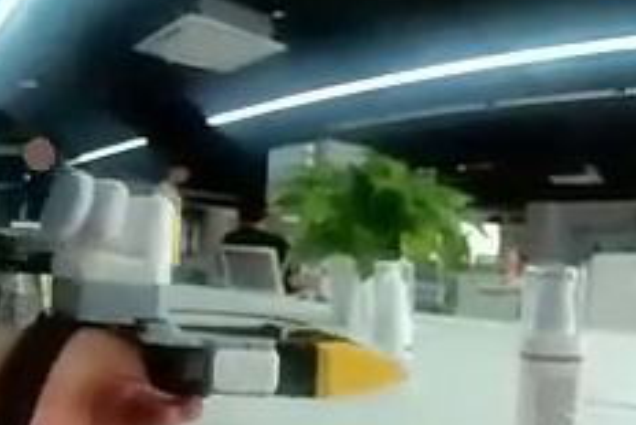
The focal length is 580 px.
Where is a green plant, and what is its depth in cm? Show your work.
Pixel: (374, 207)
Opposite edges: (296, 221), (468, 206)
Span in the image = √((468 - 296)² + (221 - 206)²) = 173 px
Physical span ≈ 29.8 cm
Distance = focal length × physical span / span in the image = 580 × 29.8 / 173 = 99.9 cm
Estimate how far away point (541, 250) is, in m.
5.503
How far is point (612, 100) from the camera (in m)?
4.899
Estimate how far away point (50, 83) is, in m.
4.472
